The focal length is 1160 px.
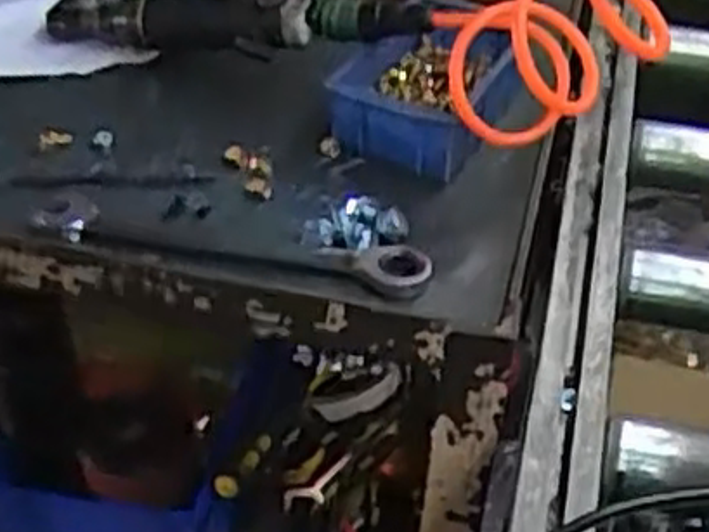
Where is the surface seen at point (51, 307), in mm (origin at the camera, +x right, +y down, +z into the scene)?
(-233, 32, 906)

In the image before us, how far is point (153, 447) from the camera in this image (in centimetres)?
92.5

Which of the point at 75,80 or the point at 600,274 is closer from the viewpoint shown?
the point at 600,274

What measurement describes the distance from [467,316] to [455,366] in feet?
0.095

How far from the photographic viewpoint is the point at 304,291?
656 mm

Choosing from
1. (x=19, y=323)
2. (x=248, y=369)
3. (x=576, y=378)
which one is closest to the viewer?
(x=576, y=378)

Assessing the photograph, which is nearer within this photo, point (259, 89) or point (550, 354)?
point (550, 354)

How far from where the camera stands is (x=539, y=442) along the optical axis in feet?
1.940

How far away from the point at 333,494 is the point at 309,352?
0.346m

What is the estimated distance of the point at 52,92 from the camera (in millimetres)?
787

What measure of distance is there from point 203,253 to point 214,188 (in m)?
0.068

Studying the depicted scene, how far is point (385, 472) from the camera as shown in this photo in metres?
1.021

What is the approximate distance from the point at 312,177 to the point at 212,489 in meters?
0.299

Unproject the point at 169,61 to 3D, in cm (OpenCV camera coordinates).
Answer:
(-12.6, -14.0, 80.0)

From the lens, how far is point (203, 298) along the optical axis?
656mm

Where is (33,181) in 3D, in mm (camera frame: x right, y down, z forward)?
(-195, -52, 719)

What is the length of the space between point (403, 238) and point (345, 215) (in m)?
0.037

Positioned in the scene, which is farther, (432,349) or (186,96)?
(186,96)

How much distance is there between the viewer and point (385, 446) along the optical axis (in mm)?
1033

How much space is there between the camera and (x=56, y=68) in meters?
0.823

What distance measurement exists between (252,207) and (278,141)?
0.196 ft

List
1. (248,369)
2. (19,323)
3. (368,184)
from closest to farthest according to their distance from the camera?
(368,184) → (19,323) → (248,369)

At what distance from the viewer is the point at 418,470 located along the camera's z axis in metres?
1.003
